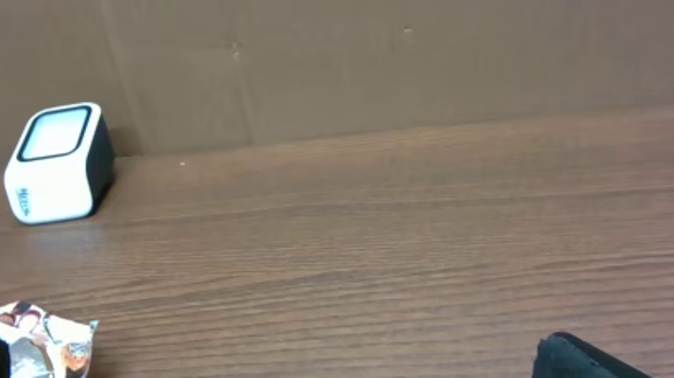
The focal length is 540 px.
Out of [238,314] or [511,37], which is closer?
[238,314]

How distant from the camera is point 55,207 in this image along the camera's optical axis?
0.527m

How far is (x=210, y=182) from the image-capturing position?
56.8 cm

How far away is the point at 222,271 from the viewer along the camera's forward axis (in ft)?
1.404

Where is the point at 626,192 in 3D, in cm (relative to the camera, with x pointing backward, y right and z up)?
(-45.6, 23.1, -0.2)

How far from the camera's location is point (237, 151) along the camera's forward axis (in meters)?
0.635

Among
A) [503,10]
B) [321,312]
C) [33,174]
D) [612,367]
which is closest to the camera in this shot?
[612,367]

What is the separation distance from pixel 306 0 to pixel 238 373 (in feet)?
1.272

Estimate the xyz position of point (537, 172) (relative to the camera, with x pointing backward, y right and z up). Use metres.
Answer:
(-0.502, 0.179, 0.016)

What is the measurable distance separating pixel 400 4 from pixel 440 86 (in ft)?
0.331

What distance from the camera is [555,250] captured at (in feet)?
1.323

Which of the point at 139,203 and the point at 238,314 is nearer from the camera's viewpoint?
the point at 238,314

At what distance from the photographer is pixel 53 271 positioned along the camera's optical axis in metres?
0.457

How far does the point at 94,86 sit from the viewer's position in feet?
2.066

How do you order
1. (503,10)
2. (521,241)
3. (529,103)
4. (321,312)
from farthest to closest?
(529,103) > (503,10) > (521,241) > (321,312)

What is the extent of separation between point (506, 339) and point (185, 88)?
1.481 ft

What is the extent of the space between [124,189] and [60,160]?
84 mm

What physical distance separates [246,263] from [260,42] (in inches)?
10.65

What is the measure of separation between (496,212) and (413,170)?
0.102 m

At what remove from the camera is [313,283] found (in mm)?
403

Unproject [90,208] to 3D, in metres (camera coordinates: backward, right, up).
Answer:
(-0.533, -0.256, -0.021)

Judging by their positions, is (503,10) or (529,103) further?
(529,103)

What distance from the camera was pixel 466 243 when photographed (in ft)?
1.383
